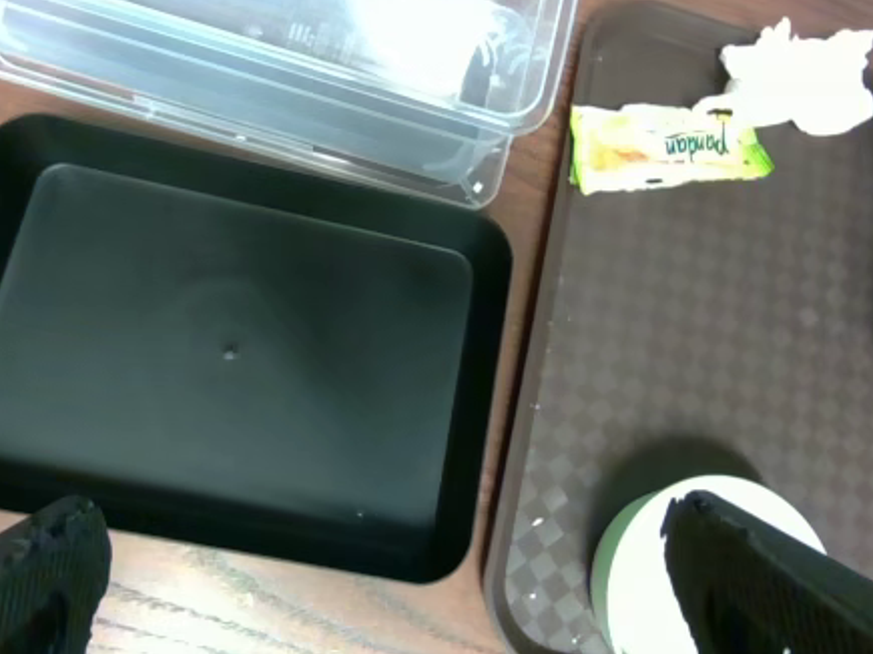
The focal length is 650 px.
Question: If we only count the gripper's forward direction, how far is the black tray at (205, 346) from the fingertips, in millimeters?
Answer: Close to 227 mm.

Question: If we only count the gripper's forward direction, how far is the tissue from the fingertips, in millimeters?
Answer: Close to 359 mm.

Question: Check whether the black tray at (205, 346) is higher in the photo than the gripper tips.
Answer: Yes.

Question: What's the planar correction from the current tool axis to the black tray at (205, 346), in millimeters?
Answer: To line the gripper up with the black tray at (205, 346) in its own frame, it should move 93 mm to the left and 102 mm down.

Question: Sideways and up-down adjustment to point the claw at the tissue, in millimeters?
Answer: 259 mm to the right and 19 mm up should do it.

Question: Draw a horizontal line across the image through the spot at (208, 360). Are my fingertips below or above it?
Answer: In the image, the fingertips are below the spot at (208, 360).

